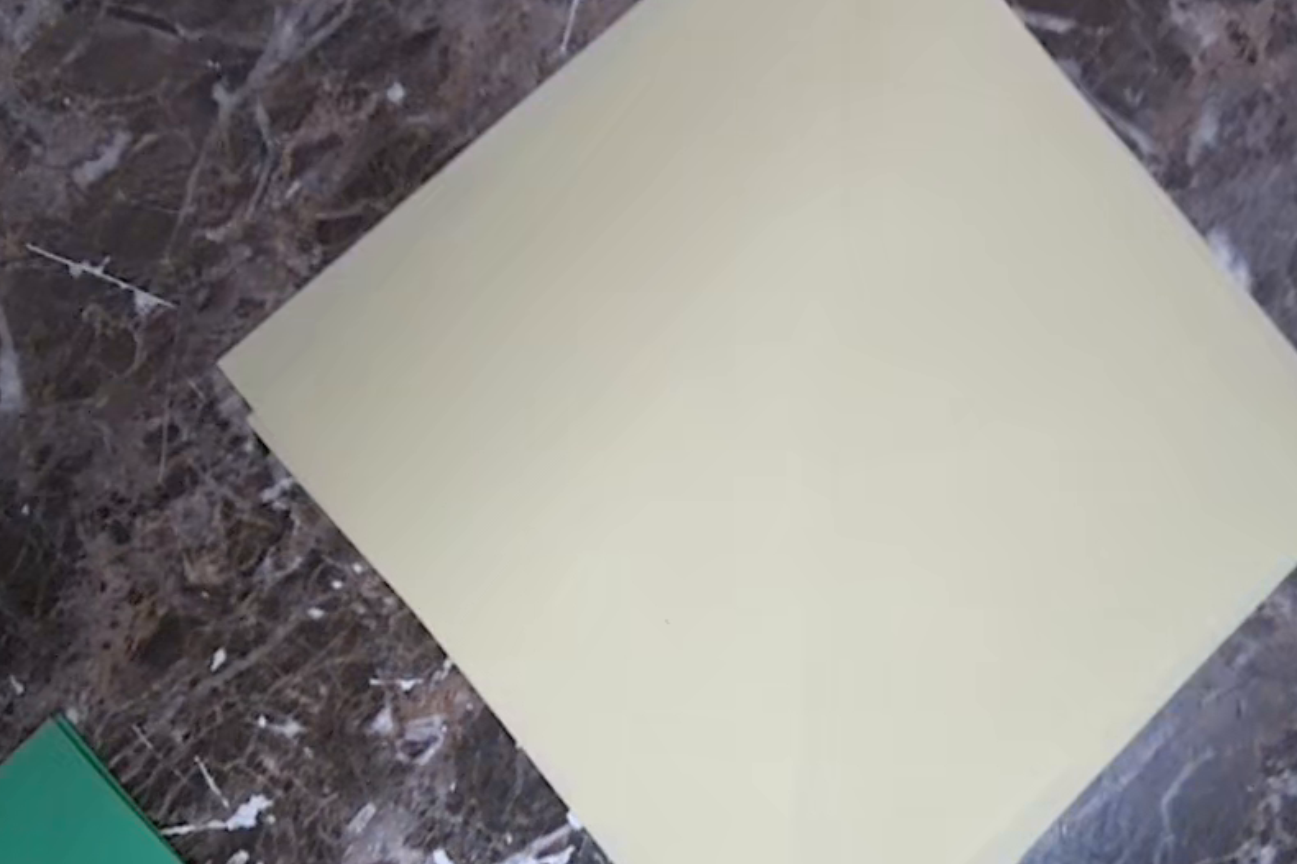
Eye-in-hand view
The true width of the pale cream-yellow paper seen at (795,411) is 19.9 cm.
